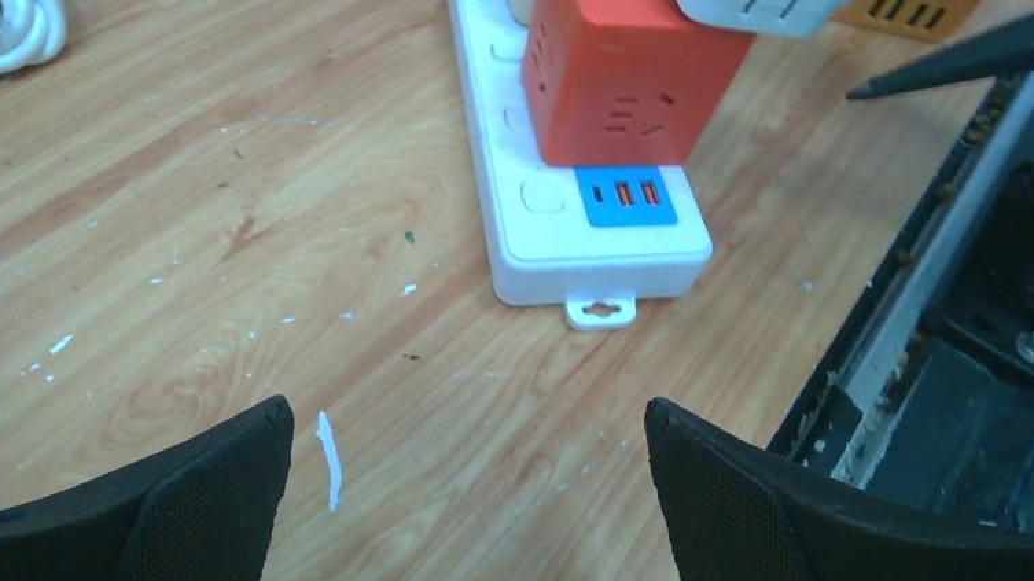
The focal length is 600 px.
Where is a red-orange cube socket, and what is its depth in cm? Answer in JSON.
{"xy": [632, 69], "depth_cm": 18.8}
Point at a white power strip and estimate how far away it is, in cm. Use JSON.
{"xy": [582, 260], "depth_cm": 20.6}
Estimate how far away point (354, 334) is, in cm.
21.9
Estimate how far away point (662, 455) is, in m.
0.14
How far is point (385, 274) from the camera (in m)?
0.23
